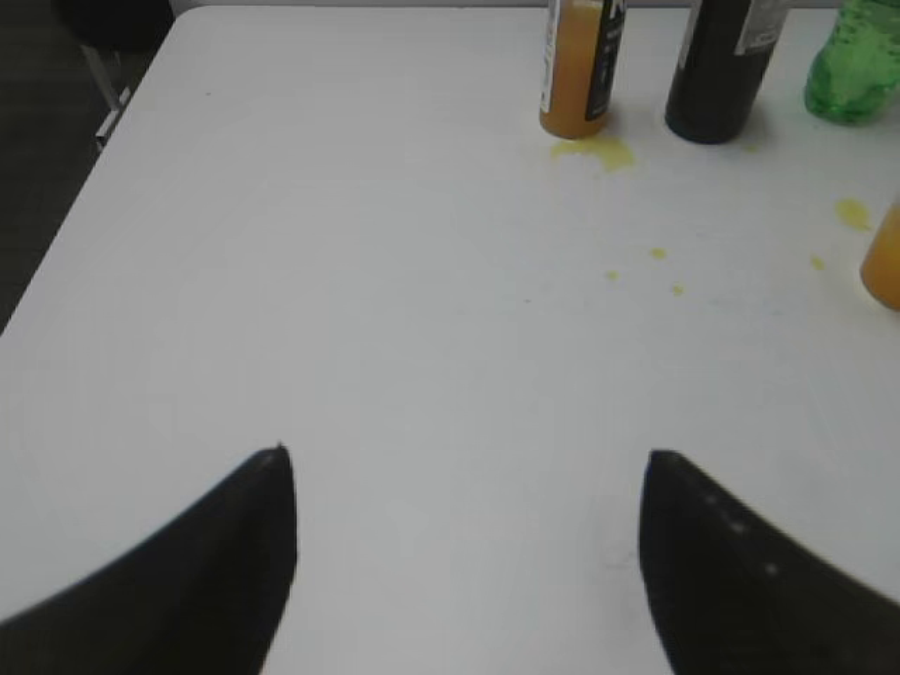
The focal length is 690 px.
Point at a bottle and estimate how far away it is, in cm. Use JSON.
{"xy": [582, 27], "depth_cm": 41.3}
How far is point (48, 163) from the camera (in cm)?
154.5
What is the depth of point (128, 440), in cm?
33.0
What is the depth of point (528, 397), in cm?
34.5
